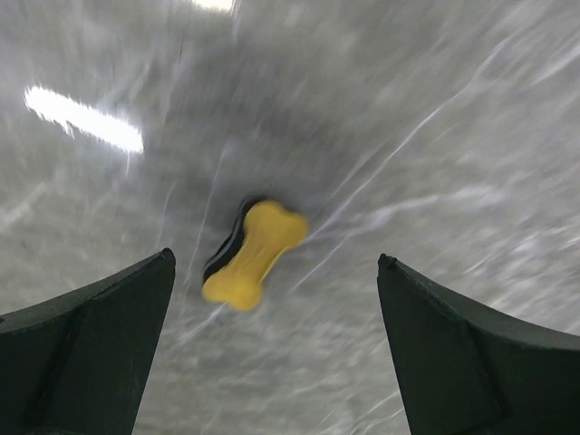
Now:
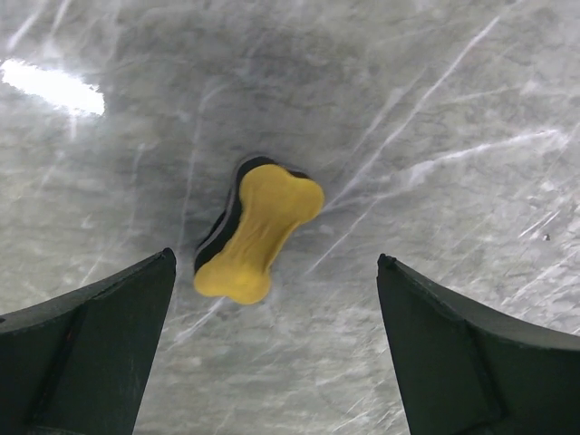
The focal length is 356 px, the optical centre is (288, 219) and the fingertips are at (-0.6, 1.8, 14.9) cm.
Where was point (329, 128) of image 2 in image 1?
[314, 177]
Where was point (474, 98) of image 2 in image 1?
[425, 161]
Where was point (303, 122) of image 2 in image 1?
[295, 172]
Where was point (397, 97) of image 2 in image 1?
[366, 158]
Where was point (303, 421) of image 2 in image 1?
[281, 428]
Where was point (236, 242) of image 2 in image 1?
[237, 260]
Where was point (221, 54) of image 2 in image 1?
[239, 122]
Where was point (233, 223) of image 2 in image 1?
[236, 245]
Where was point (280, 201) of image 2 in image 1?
[274, 230]
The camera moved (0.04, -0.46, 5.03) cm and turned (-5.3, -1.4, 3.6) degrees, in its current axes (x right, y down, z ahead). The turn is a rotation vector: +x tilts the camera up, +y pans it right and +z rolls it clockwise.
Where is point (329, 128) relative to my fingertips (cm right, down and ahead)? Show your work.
Match in image 1: (314, 177)
Lens distortion: small, but the parallax is too slight for a reliable depth
Estimated depth ≈ 16.1 cm
Right of the camera = (x − centre x) × depth ÷ focal length = (329 − 288) × 16.1 ÷ 356 = 1.9 cm
Down from the camera = (y − centre y) × depth ÷ focal length = (128 − 219) × 16.1 ÷ 356 = -4.1 cm
Offset = (right, down, depth) − fingertips = (1.9, -4.1, 16.1) − (-0.6, 1.8, 14.9) = (2.5, -5.9, 1.2) cm
Would closing now pinch that exact spot? no
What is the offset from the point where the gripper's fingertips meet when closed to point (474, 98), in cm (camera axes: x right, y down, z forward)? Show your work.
Match in image 1: (425, 161)
Lens distortion: small
Without the rotation = (425, 161) rotated by (5.3, 1.4, -3.6) degrees = (433, 117)
Parallax in x = 433 − 474 = -41 px
Pixels from centre = 433 − 288 = 145 px
Depth = (focal length × move right − pixels from centre × move ahead) ÷ parallax = (356 × 0.04 − 145 × 5.03) ÷ (-41) = (14.24 − 729.35) ÷ (-41) = -715.11 ÷ (-41) = 17.4 cm
Right of the camera = (x − centre x) × depth ÷ focal length = (474 − 288) × 17.4 ÷ 356 = 9.1 cm
Down from the camera = (y − centre y) × depth ÷ focal length = (98 − 219) × 17.4 ÷ 356 = -5.9 cm
Offset = (right, down, depth) − fingertips = (9.1, -5.9, 17.4) − (-0.6, 1.8, 14.9) = (9.7, -7.7, 2.5) cm
Would closing now pinch that exact spot? no
